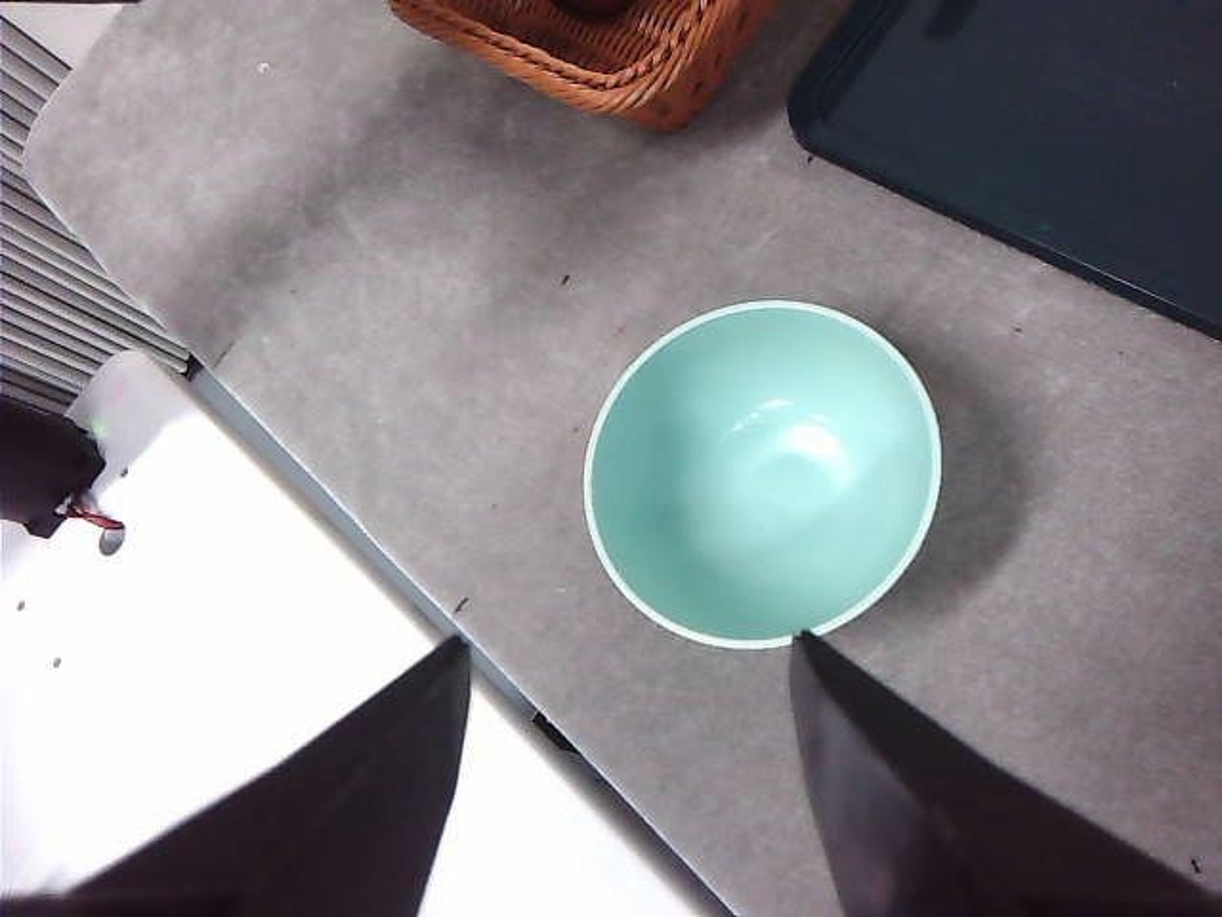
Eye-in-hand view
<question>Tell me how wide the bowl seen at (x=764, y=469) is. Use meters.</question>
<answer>0.114 meters</answer>
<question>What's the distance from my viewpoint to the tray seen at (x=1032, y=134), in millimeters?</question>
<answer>336 millimeters</answer>
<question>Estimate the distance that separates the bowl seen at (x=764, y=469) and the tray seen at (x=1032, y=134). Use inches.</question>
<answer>6.5 inches</answer>
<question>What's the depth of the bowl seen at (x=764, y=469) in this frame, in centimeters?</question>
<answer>33.6 centimeters</answer>
